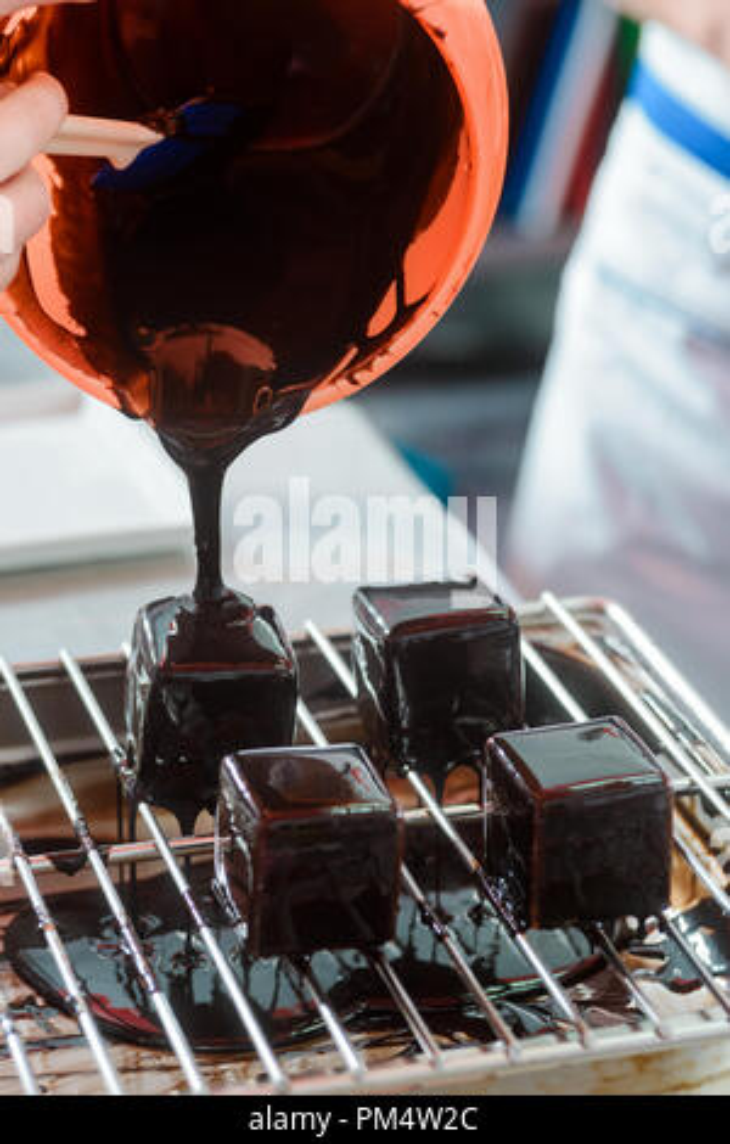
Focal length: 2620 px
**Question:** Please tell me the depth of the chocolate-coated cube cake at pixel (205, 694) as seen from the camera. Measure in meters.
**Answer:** 0.79

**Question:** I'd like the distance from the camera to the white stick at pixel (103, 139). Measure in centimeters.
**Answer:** 73

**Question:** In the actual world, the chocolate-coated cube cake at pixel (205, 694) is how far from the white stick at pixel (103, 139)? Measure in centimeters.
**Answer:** 17

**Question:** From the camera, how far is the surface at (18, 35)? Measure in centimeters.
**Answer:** 74

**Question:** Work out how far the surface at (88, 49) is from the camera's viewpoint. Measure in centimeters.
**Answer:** 76

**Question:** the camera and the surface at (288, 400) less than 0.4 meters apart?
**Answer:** no

